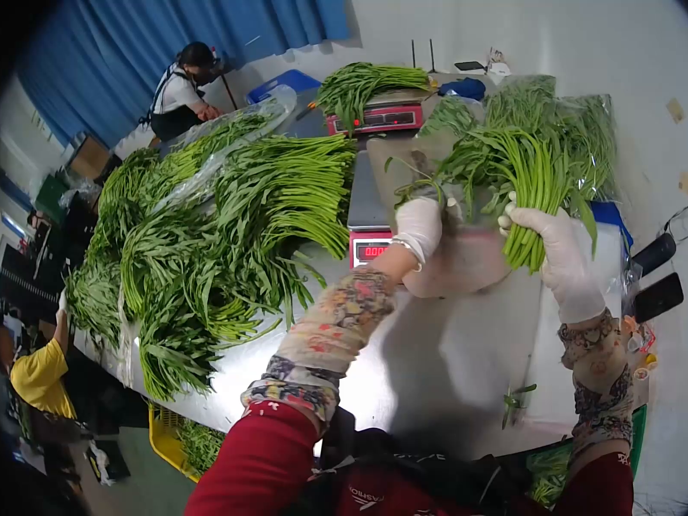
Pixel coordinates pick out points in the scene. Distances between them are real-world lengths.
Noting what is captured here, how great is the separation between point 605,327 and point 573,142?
56.4cm

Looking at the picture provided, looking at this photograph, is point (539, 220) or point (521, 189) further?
point (521, 189)

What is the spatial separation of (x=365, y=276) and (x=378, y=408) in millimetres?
314

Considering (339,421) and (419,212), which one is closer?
(339,421)

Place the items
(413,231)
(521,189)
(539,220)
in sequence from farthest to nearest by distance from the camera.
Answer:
(413,231), (521,189), (539,220)

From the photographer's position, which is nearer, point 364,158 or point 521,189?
point 521,189

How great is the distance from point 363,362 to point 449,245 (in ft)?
0.94

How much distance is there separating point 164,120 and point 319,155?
6.046 ft

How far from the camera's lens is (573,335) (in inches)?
7.87

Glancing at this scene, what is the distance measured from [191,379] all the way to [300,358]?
1.685ft

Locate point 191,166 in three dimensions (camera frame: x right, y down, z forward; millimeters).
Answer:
(-554, -325, 790)

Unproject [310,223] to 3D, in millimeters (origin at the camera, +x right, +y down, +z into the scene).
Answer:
(-76, -77, 596)

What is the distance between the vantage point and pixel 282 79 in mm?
1641

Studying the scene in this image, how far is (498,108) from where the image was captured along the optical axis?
56.1 cm

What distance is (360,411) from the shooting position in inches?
18.09

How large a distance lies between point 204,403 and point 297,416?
533mm

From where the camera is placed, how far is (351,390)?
1.583 ft

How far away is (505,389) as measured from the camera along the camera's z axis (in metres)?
0.40

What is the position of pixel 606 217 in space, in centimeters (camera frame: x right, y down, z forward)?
(67.5, -11.0, 42.0)

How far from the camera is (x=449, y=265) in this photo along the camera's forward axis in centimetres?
43.4

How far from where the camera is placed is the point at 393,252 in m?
0.34

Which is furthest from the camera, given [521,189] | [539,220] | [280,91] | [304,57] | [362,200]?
[304,57]

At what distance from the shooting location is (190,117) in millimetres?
1751
